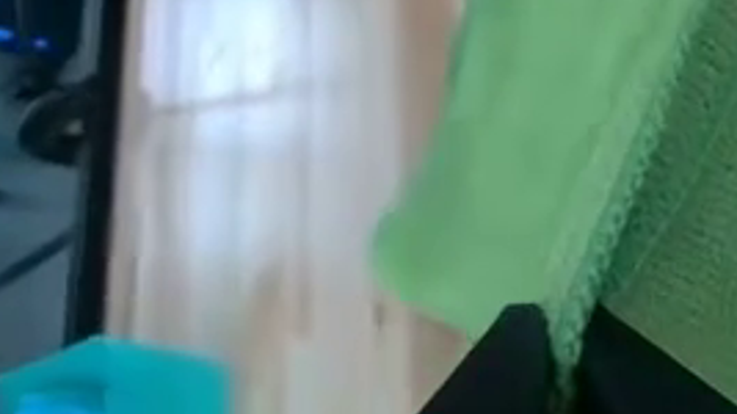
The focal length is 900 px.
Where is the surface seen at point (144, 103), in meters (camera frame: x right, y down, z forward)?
(-0.159, -0.075, 0.664)

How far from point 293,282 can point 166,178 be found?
0.606ft

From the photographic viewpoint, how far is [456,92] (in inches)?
15.10

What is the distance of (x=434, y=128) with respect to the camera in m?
0.393

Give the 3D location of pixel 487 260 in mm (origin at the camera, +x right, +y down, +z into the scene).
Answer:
(47, 21, 348)

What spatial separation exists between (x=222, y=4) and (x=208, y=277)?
18.4cm

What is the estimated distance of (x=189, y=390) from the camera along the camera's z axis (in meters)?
0.468

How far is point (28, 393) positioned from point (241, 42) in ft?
0.811

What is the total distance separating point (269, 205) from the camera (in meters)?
0.499

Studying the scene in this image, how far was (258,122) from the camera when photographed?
1.725 feet

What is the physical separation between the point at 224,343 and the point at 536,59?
9.96 inches

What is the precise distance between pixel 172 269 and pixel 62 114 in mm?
195

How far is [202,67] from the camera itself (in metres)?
0.599

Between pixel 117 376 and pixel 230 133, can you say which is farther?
pixel 230 133

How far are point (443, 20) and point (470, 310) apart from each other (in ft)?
0.451

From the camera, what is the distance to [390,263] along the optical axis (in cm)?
40.0

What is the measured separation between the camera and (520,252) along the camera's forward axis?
334 millimetres

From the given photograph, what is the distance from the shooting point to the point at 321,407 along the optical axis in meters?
0.423

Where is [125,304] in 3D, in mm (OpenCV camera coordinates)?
(-161, 65, 621)
